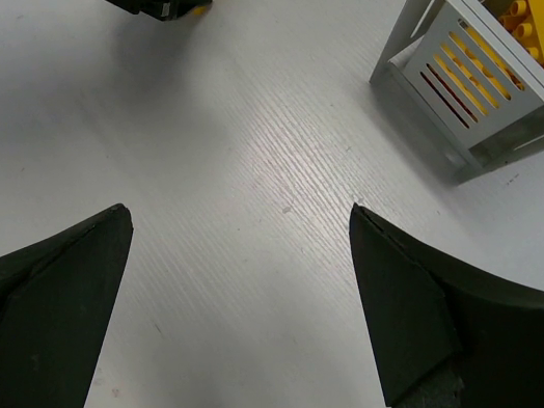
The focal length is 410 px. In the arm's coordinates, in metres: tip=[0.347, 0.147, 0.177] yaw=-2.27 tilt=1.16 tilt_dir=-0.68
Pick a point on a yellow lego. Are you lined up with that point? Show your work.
Yellow lego: pixel (537, 19)
Going straight down, the gripper lands at: (260, 250)
Gap right in the picture ~ 0.168 m
Gap up in the picture ~ 0.126 m
Picture right, in the arm's axes = (cos(yaw), sin(yaw)) = (cos(-2.27), sin(-2.27)) = (-0.644, -0.765)
Picture up, in the arm's axes = (-sin(yaw), cos(yaw)) = (0.765, -0.644)
Move = gap right * picture right + gap up * picture up = 0.168 * (-0.644, -0.765) + 0.126 * (0.765, -0.644) = (-0.012, -0.210) m
Goal = tip + move = (0.347, 0.147) + (-0.012, -0.210) = (0.335, -0.063) m
Distance to move = sqrt((-0.012)**2 + (-0.210)**2) = 0.210 m
Lined up (within 0.02 m)? 0.210 >= 0.02, so no
